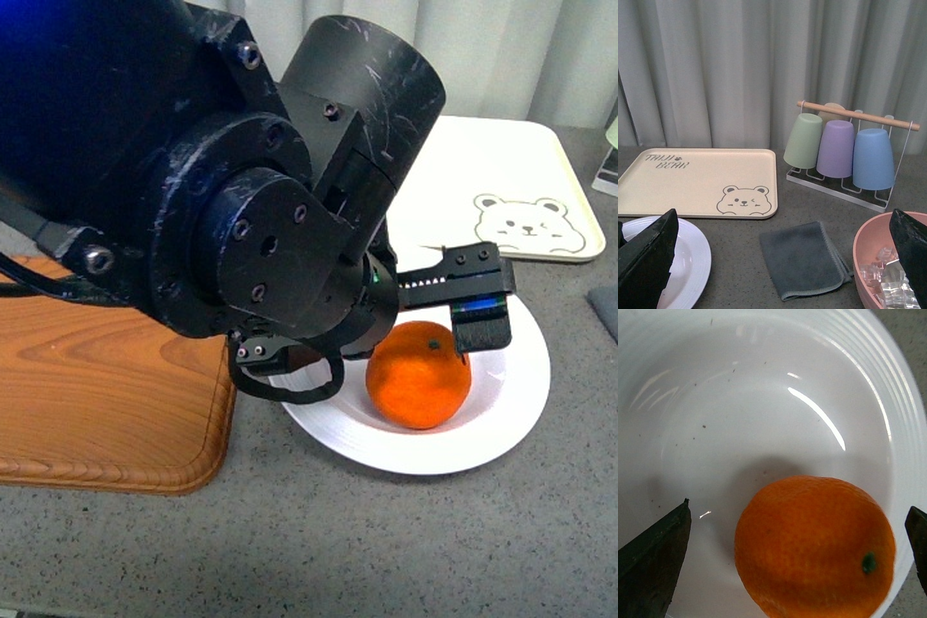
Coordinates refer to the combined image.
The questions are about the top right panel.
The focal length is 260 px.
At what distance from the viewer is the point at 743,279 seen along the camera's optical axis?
400 millimetres

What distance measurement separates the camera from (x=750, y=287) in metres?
0.39

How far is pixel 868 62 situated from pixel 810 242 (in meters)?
0.50

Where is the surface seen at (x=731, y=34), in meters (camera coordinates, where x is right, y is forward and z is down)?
(-0.098, 0.607, -0.286)

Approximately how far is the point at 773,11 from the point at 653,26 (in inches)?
11.69

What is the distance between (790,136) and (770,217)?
0.19 m

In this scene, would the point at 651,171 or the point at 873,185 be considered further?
the point at 651,171

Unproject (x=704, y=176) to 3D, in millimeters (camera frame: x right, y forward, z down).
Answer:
(-176, 648, 57)

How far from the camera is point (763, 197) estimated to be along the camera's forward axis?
58.0 cm

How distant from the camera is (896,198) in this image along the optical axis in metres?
0.60

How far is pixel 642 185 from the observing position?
1.988 ft

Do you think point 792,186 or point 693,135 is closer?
point 792,186

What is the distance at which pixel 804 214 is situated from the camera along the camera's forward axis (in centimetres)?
53.9

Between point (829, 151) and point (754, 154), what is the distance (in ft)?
0.90

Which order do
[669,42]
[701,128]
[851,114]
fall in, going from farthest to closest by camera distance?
[701,128] > [669,42] > [851,114]

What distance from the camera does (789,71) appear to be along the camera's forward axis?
67.8 centimetres

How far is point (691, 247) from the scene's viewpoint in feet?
1.36

